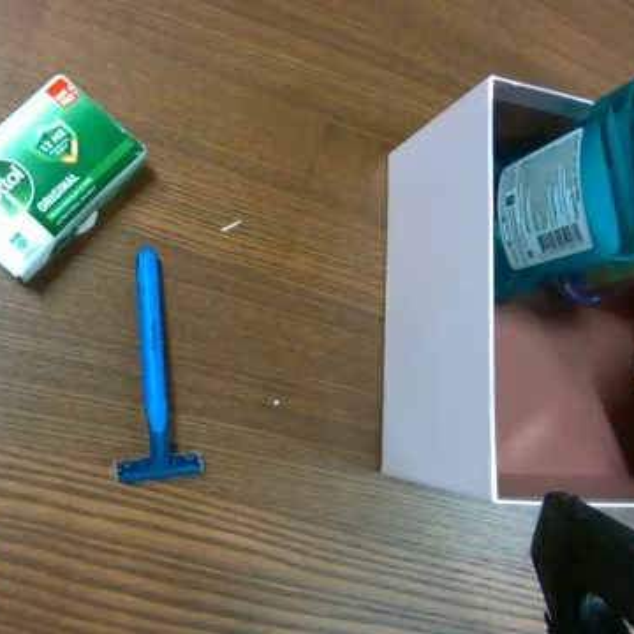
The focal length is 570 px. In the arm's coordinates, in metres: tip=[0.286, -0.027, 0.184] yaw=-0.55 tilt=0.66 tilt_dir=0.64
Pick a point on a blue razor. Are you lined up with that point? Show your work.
Blue razor: pixel (166, 465)
Going straight down, the gripper lands at: (146, 442)
Offset right in the picture: about 0.009 m
Offset up in the picture: about -0.011 m
Picture right, in the arm's axes = (cos(yaw), sin(yaw)) = (cos(-0.55), sin(-0.55)) = (0.853, -0.523)
Picture up, in the arm's axes = (-sin(yaw), cos(yaw)) = (0.523, 0.853)
Move = offset right * picture right + offset up * picture up = 0.009 * (0.853, -0.523) + (-0.011) * (0.523, 0.853) = (0.002, -0.014) m
Target = tip + move = (0.286, -0.027) + (0.002, -0.014) = (0.288, -0.041) m
Length of the move = sqrt(0.002^2 + (-0.014)^2) = 0.014 m
Lined up (within 0.02 m)? 0.014 < 0.02, so yes
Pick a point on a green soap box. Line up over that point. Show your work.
Green soap box: pixel (22, 194)
Going straight down, the gripper lands at: (146, 442)
Offset right in the picture: about -0.062 m
Offset up in the picture: about 0.110 m
Picture right, in the arm's axes = (cos(yaw), sin(yaw)) = (cos(-0.55), sin(-0.55)) = (0.853, -0.523)
Picture up, in the arm's axes = (-sin(yaw), cos(yaw)) = (0.523, 0.853)
Move = offset right * picture right + offset up * picture up = -0.062 * (0.853, -0.523) + 0.110 * (0.523, 0.853) = (0.005, 0.126) m
Target = tip + move = (0.286, -0.027) + (0.005, 0.126) = (0.291, 0.099) m
Length of the move = sqrt(0.005^2 + 0.126^2) = 0.126 m
Lined up to begin with (within 0.02 m)? 0.126 >= 0.02, so no
